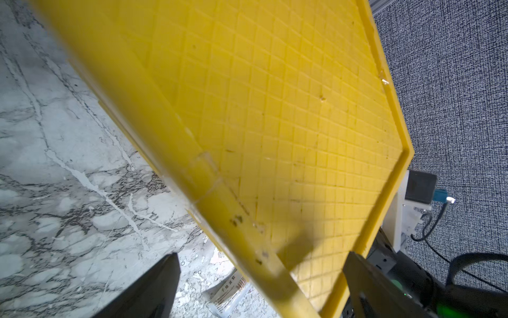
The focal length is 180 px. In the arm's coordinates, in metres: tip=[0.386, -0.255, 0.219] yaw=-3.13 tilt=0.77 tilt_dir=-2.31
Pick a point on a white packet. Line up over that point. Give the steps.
White packet: pixel (223, 304)
Spot straight below the gripper: (260, 262)
Offset right in the image: about 0.054 m, ignoring height (the point only appears left of the landing spot because of the viewpoint)
Offset up in the image: about -0.140 m
Image right, in the arm's axes = (cos(yaw), sin(yaw)) = (cos(-3.13), sin(-3.13)) = (-1.000, -0.012)
Image up, in the arm's axes = (-sin(yaw), cos(yaw)) = (0.012, -1.000)
Move = offset right * image right + offset up * image up = 0.054 * (-1.000, -0.012) + (-0.140) * (0.012, -1.000) = (-0.056, 0.139) m
New position = tip + move = (0.386, -0.255) + (-0.056, 0.139) = (0.330, -0.116) m
Length of the move = sqrt((-0.056)^2 + 0.139^2) = 0.150 m
Lined up before moving (within 0.02 m)? 0.150 >= 0.02, so no
